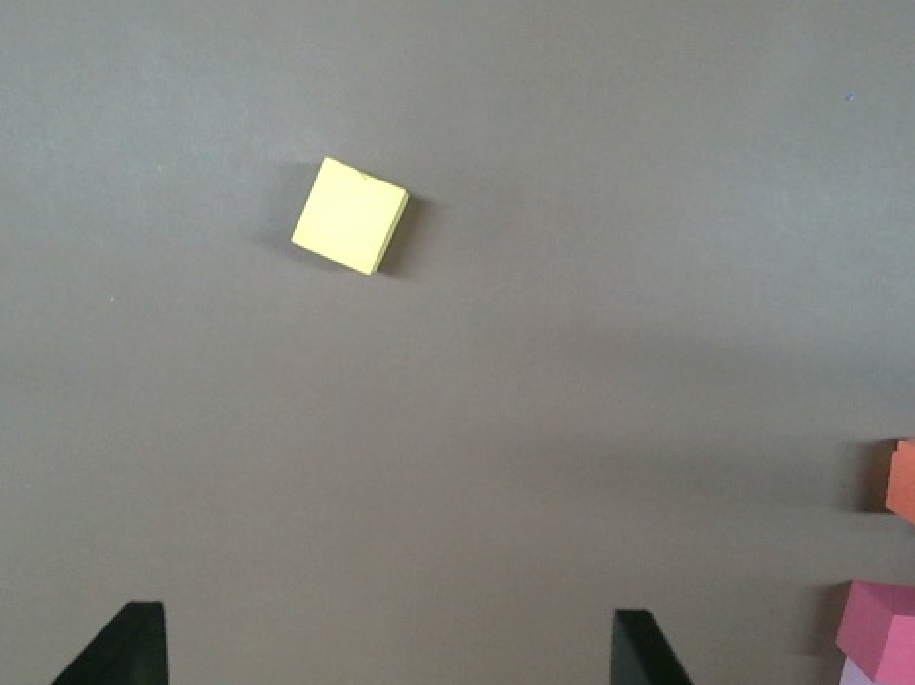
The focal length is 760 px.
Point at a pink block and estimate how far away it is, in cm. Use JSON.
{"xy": [902, 637], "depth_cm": 57.1}
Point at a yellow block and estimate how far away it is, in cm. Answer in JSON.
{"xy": [350, 217], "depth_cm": 51.7}
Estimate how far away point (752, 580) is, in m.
0.62
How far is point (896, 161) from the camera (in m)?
0.57
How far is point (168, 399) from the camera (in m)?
0.60
